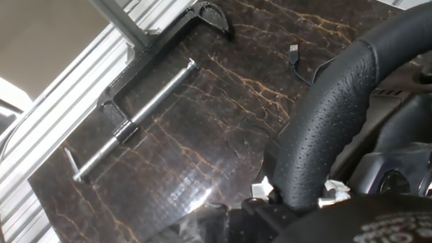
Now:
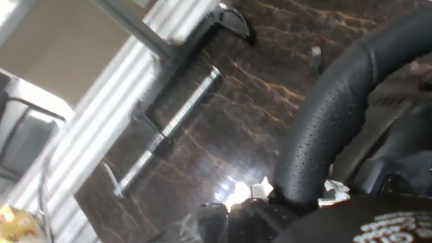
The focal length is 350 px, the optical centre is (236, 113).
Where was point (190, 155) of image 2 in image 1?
[157, 144]
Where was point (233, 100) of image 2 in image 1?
[207, 92]
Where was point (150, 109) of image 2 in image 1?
[119, 96]
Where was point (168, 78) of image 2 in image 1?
[141, 66]
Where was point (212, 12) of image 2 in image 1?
[193, 6]
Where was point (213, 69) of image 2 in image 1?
[190, 61]
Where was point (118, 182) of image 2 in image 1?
[78, 167]
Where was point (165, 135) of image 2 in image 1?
[133, 122]
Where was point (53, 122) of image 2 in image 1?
[12, 115]
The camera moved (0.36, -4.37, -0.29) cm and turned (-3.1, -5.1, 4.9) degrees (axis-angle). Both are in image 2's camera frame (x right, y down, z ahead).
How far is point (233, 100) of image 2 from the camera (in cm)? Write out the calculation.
In image 1: (207, 92)
Lens distortion: small
Corrected for the turn = (207, 92) rotated by (3.1, 5.1, -4.9) degrees = (236, 74)
Shift in y = 74 − 100 = -26 px
Pixels from centre = 74 − 113 = -39 px
Depth = (focal length × move down − pixels from centre × move ahead) ÷ shift = (350 × (-4.37) − (-39) × (-0.29)) ÷ (-26) = (-1529.5 − 11.31) ÷ (-26) = -1540.81 ÷ (-26) = 59.3 cm
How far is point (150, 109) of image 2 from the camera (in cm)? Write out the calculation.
In image 1: (119, 96)
Lens distortion: small
Corrected for the turn = (119, 96) rotated by (3.1, 5.1, -4.9) degrees = (151, 86)
Shift in y = 86 − 109 = -23 px
Pixels from centre = 86 − 113 = -27 px
Depth = (focal length × move down − pixels from centre × move ahead) ÷ shift = (350 × (-4.37) − (-27) × (-0.29)) ÷ (-23) = (-1529.5 − 7.83) ÷ (-23) = -1537.33 ÷ (-23) = 66.8 cm
